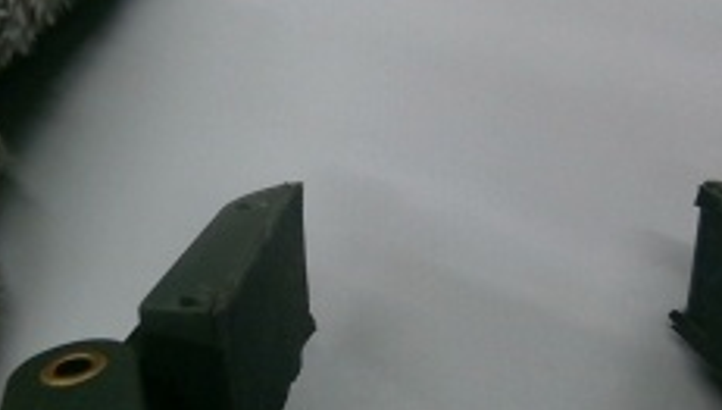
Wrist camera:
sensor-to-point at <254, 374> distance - 7.7 centimetres
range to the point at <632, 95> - 11.9 centimetres
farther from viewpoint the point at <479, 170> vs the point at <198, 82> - the point at <198, 82>
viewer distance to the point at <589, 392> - 10.1 centimetres
